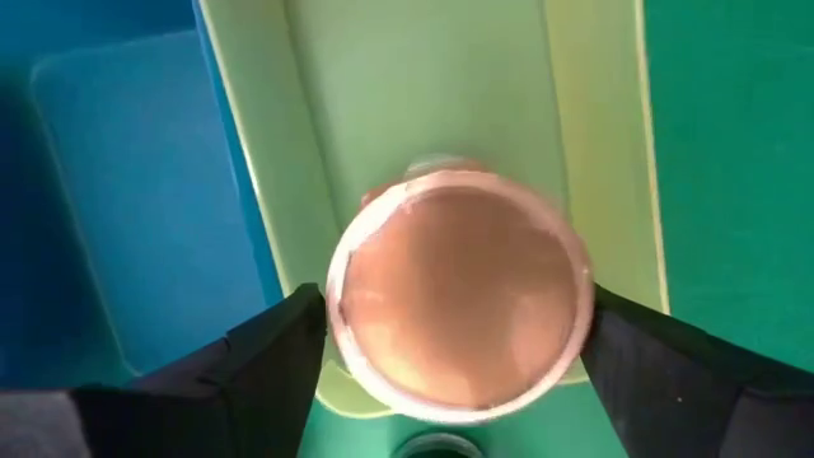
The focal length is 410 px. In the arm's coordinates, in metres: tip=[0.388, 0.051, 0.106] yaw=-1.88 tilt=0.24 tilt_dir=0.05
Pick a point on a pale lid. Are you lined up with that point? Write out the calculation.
Pale lid: pixel (344, 275)
Spot straight below the gripper: (448, 306)
Offset right in the picture ≈ -0.025 m
Offset up in the picture ≈ 0.011 m
Picture right, in the arm's axes = (cos(yaw), sin(yaw)) = (cos(-1.88), sin(-1.88)) = (-0.304, -0.953)
Picture up, in the arm's axes = (-sin(yaw), cos(yaw)) = (0.953, -0.304)
Move = offset right × picture right + offset up × picture up = -0.025 × (-0.304, -0.953) + 0.011 × (0.953, -0.304) = (0.018, 0.020) m
New position = tip + move = (0.388, 0.051) + (0.018, 0.020) = (0.406, 0.071) m
Distance to move = √(0.018² + 0.020²) = 0.027 m
Lined up (within 0.02 m)? 0.027 ≥ 0.02, so no
